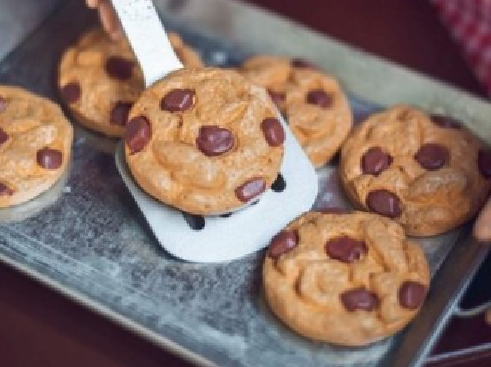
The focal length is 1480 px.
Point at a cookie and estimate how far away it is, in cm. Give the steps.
Pixel: (344, 277)
Edges: (264, 272), (427, 283)
Apparent size = sqrt((427 - 264)^2 + (283 - 272)^2) = 163 px
Real size: about 3.6 cm
Distance = focal length * real size / apparent size = 1480 * 3.6 / 163 = 32.7 cm
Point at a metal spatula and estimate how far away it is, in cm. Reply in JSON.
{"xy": [159, 63], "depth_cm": 34.6}
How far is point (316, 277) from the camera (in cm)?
32.2
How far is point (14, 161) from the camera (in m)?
0.346
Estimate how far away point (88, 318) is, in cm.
32.9
